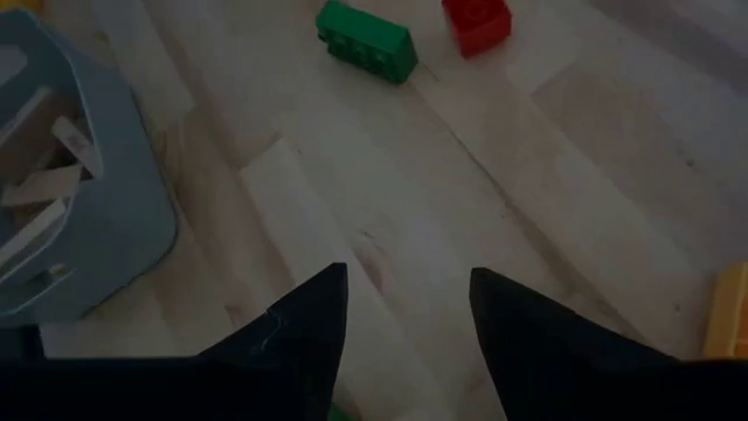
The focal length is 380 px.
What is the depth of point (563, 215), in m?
0.204
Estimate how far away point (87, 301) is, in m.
0.262
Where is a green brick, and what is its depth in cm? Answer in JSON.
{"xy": [369, 42], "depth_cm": 22.8}
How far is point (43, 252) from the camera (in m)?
0.195
